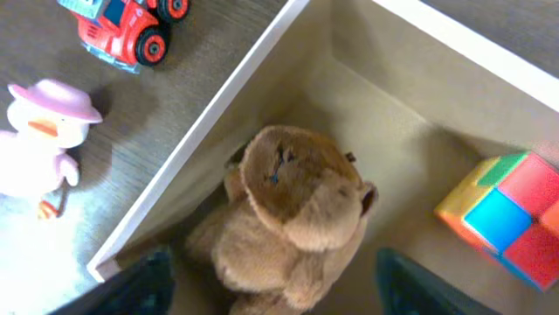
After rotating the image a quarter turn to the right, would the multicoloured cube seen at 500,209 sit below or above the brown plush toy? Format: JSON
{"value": "below"}
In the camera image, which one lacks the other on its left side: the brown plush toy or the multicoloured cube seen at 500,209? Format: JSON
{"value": "the brown plush toy"}
